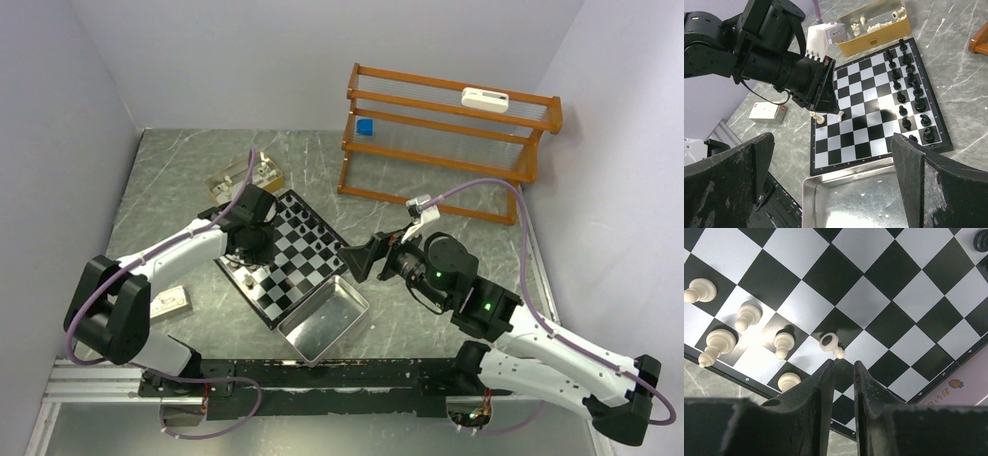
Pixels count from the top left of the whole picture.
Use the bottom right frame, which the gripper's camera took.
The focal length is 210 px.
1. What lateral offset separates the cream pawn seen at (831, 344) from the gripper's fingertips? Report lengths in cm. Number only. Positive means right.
-1.1
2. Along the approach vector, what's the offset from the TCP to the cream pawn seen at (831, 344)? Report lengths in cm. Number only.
2.6
